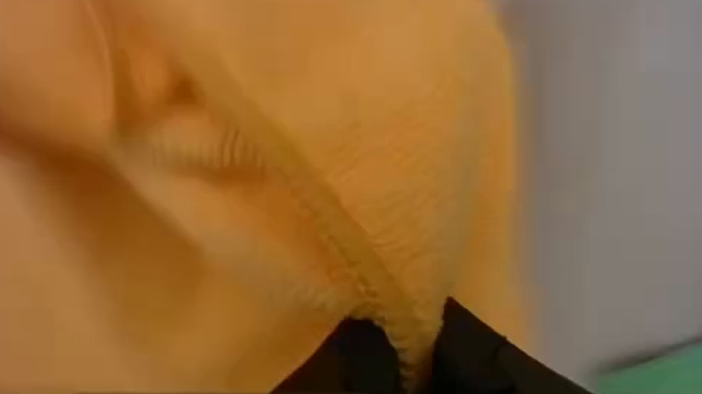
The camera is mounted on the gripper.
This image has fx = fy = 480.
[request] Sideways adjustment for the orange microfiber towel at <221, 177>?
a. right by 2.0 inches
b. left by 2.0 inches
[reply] b.
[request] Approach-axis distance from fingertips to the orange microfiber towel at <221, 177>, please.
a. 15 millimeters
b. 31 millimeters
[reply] b.
